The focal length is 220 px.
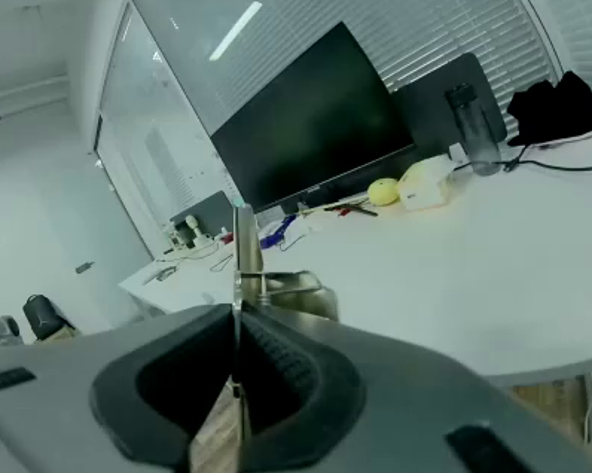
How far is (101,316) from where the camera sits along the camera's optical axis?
201.6 cm

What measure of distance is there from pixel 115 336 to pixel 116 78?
2013mm

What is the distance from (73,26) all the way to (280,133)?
105.71 inches

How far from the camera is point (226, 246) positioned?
103.2 cm

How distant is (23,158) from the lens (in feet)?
4.374

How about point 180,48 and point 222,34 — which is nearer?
point 222,34

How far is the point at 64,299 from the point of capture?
1.734m

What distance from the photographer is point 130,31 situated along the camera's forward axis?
791mm

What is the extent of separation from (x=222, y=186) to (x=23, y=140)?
119.95 inches

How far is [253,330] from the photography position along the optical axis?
9.2 cm

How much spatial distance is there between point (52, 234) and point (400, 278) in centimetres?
318.6

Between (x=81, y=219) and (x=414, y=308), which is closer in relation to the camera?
(x=414, y=308)

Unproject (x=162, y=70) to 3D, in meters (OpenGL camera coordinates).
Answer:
(-0.698, 0.922, -0.883)

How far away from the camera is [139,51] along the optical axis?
2.814 feet

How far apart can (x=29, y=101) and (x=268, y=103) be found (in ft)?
11.533

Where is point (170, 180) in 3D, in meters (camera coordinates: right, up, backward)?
(-0.897, 0.390, -1.412)

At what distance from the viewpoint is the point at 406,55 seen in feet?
1.654

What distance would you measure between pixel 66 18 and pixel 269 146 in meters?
2.805

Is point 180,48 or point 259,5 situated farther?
point 180,48

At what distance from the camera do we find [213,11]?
0.600 meters

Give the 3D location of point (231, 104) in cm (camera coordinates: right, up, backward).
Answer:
(-25.7, 56.8, -83.6)

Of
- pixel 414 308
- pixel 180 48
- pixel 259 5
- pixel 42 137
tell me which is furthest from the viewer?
pixel 42 137

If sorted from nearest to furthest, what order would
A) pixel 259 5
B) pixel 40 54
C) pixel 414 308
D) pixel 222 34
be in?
pixel 414 308 → pixel 259 5 → pixel 222 34 → pixel 40 54
